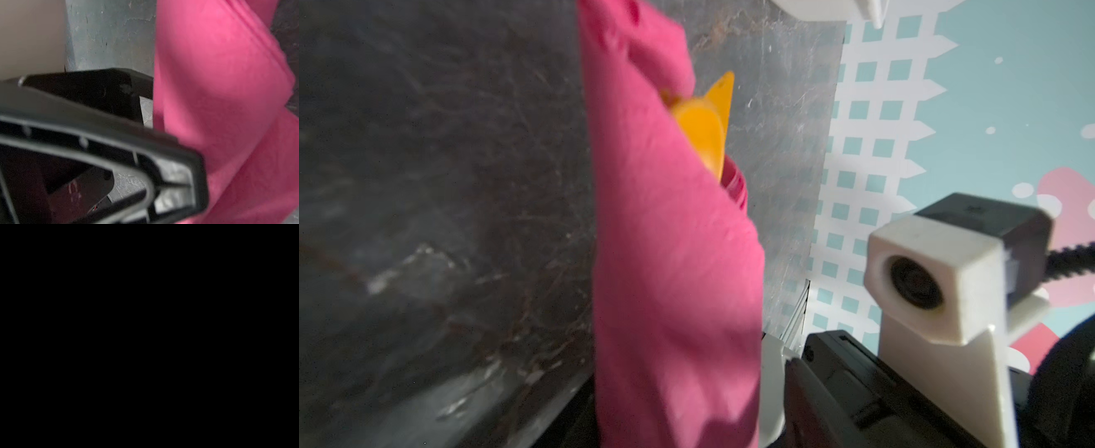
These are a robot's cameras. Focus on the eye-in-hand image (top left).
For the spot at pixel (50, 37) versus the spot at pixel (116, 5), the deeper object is the spot at pixel (116, 5).
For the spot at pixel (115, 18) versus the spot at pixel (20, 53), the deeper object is the spot at pixel (115, 18).
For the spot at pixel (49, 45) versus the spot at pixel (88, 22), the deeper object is the spot at pixel (88, 22).
